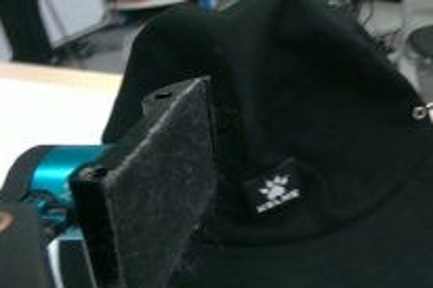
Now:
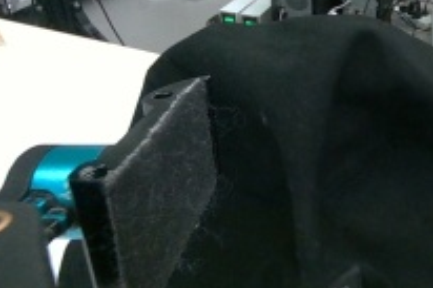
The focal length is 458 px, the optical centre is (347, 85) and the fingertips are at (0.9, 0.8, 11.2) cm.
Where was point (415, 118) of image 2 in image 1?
[332, 58]
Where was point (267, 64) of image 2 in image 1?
[218, 17]
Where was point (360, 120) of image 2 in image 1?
[292, 64]
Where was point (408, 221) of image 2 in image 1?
[336, 139]
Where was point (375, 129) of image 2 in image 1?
[305, 71]
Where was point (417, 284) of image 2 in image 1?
[344, 182]
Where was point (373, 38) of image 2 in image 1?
out of view
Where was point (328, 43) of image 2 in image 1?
[264, 3]
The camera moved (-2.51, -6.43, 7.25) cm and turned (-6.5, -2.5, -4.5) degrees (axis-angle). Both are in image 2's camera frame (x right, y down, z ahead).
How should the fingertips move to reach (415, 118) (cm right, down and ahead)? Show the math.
Same point in image 1: (332, 58)
Lens distortion: small
Corrected for the turn = (332, 58) rotated by (6.5, 2.5, 4.5) degrees = (356, 5)
Disparity in y = 5 − 118 = -113 px
Pixels from centre = 5 − 85 = -80 px
Depth = (focal length × move down − pixels from centre × move ahead) / disparity = (458 × (-6.43) − (-80) × 7.25) / (-113) = (-2944.94 − (-580)) / (-113) = -2364.94 / (-113) = 20.9 cm
Right of the camera = (x − centre x) × depth / focal length = (415 − 347) × 20.9 / 458 = 3.1 cm
Down from the camera = (y − centre y) × depth / focal length = (118 − 85) × 20.9 / 458 = 1.5 cm
From the fingertips = (right, down, depth) − fingertips = (3.1, 1.5, 20.9) − (0.9, 0.8, 11.2) = (2.2, 0.7, 9.7) cm
Would the fingertips close on that exact spot? no
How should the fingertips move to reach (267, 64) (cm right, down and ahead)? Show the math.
Same point in image 1: (218, 17)
Lens distortion: small
Corrected for the turn = (218, 17) rotated by (6.5, 2.5, 4.5) degrees = (244, -46)
Disparity in y = -46 − 64 = -110 px
Pixels from centre = -46 − 85 = -131 px
Depth = (focal length × move down − pixels from centre × move ahead) / disparity = (458 × (-6.43) − (-131) × 7.25) / (-110) = (-2944.94 − (-949.75)) / (-110) = -1995.19 / (-110) = 18.1 cm
Right of the camera = (x − centre x) × depth / focal length = (267 − 347) × 18.1 / 458 = -3.2 cm
Down from the camera = (y − centre y) × depth / focal length = (64 − 85) × 18.1 / 458 = -0.8 cm
From the fingertips = (right, down, depth) − fingertips = (-3.2, -0.8, 18.1) − (0.9, 0.8, 11.2) = (-4.1, -1.6, 6.9) cm
Would the fingertips close on that exact spot? no
